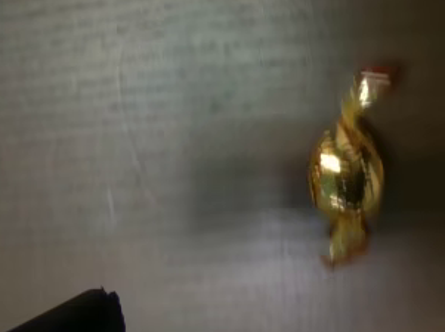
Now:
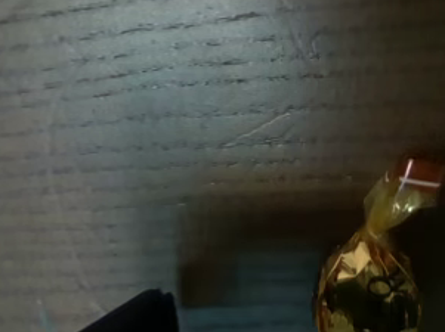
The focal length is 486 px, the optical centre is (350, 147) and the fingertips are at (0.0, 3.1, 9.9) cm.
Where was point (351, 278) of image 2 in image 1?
[332, 151]
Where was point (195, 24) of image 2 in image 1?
out of view
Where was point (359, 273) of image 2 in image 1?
[338, 149]
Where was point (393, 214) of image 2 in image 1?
[360, 105]
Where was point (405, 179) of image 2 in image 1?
[365, 74]
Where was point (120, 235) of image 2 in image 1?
[168, 139]
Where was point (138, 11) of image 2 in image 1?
out of view
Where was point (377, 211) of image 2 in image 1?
[348, 106]
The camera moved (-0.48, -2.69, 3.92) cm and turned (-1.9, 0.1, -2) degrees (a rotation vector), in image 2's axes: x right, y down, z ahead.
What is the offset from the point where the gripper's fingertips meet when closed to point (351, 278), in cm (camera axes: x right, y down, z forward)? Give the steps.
Same point in image 1: (332, 151)
Lens distortion: small
With the camera's turn undone = (332, 151) rotated by (1.9, -0.1, 2) degrees = (331, 134)
Parallax in y = 134 - 278 = -144 px
Pixels from centre = 134 - 147 = -13 px
Depth = (focal length · move down - pixels from centre · move ahead) / parallax = (486 · (-2.69) - (-13) · 3.92) / (-144) = (-1307.34 - (-50.96)) / (-144) = -1256.38 / (-144) = 8.7 cm
Right of the camera = (x - centre x) · depth / focal length = (351 - 350) · 8.7 / 486 = 0.0 cm
Down from the camera = (y - centre y) · depth / focal length = (278 - 147) · 8.7 / 486 = 2.3 cm
Offset = (right, down, depth) - fingertips = (0.0, 2.3, 8.7) - (0.0, 3.1, 9.9) = (0.0, -0.8, -1.2) cm
Would the fingertips close on that exact spot? maybe
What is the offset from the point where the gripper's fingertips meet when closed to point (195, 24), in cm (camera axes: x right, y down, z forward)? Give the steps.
Same point in image 1: out of view, so can't triangulate
Depth ≈ 8.9 cm
Right of the camera = (x - centre x) · depth / focal length = (195 - 350) · 8.9 / 486 = -2.8 cm
Down from the camera = (y - centre y) · depth / focal length = (24 - 147) · 8.9 / 486 = -2.3 cm
Offset = (right, down, depth) - fingertips = (-2.8, -2.3, 8.9) - (0.0, 3.1, 9.9) = (-2.8, -5.4, -1.0) cm
Would the fingertips close on that exact spot? no
